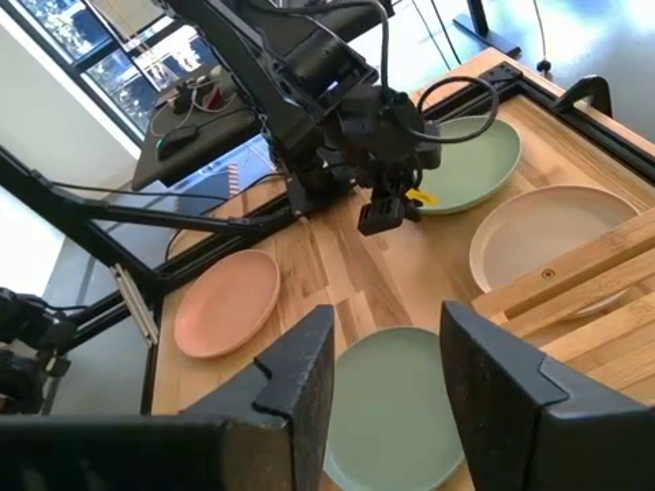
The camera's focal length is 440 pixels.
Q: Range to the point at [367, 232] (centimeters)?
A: Depth: 53.3 centimeters.
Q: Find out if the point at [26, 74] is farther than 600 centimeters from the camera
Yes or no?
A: No.
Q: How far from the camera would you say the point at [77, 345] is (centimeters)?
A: Approximately 87.6 centimeters.
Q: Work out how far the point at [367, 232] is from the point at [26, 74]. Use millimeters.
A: ~3485 millimeters
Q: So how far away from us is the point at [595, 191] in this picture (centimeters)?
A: It's about 50.2 centimeters away.
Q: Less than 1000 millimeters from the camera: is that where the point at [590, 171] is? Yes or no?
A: Yes.
